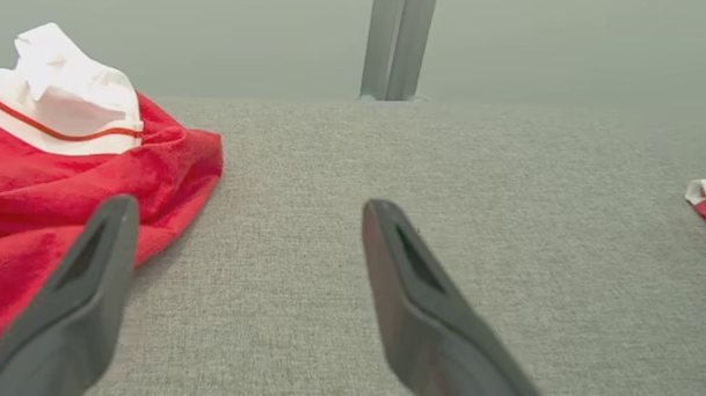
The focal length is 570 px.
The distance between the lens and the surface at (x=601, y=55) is 81 centimetres.
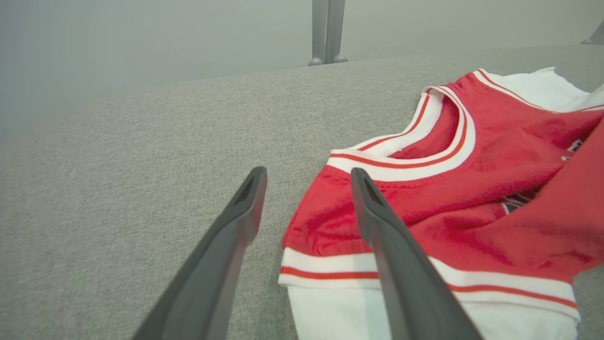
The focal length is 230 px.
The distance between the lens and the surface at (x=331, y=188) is 15 centimetres.
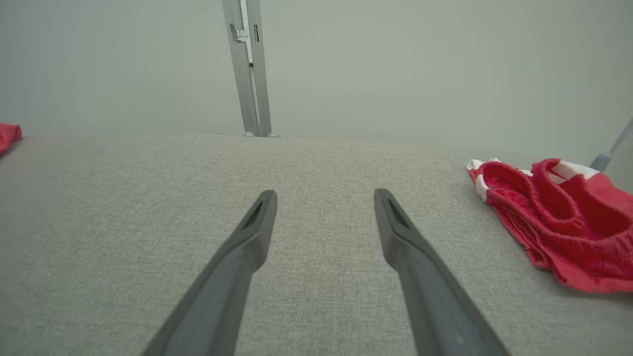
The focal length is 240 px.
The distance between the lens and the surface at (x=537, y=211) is 20 centimetres.
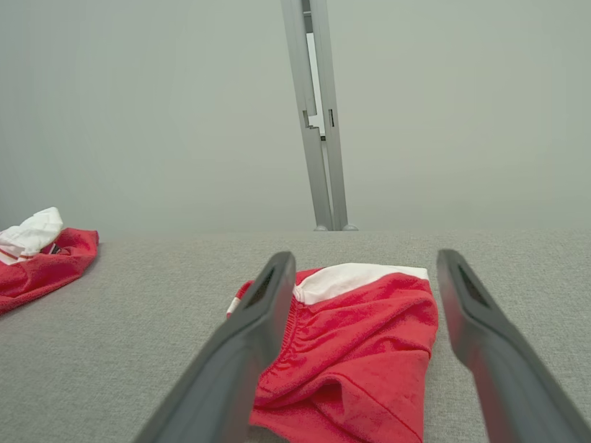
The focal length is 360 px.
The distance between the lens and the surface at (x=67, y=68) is 87 centimetres.
